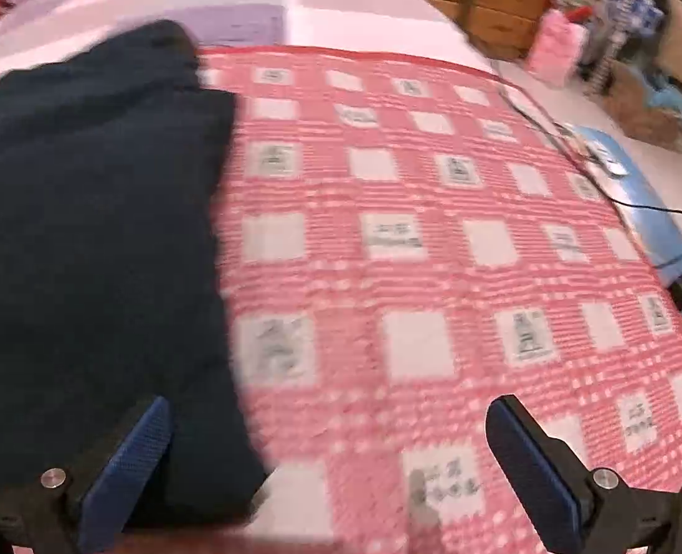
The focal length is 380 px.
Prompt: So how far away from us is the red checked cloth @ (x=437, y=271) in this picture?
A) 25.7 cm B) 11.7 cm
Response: A)

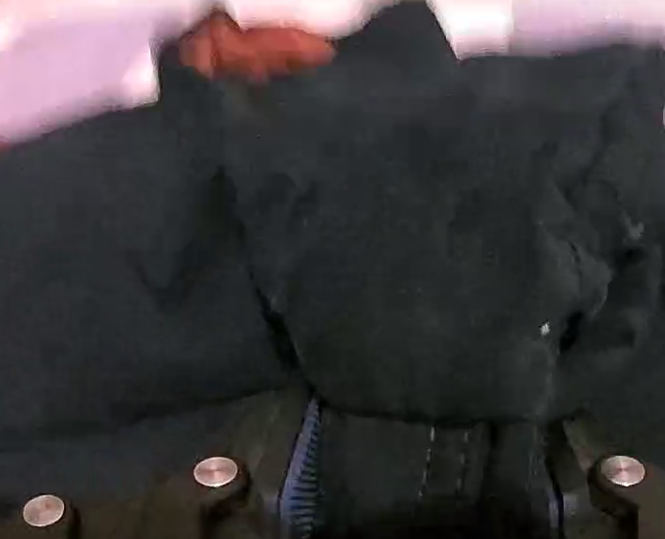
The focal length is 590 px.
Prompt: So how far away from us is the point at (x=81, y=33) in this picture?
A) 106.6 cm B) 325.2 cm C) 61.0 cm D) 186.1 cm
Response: C)

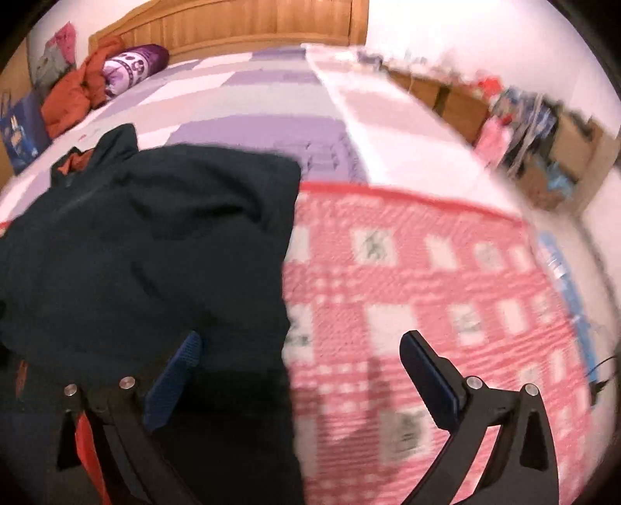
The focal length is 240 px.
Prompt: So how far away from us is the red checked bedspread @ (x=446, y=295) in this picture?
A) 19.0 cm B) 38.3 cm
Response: A)

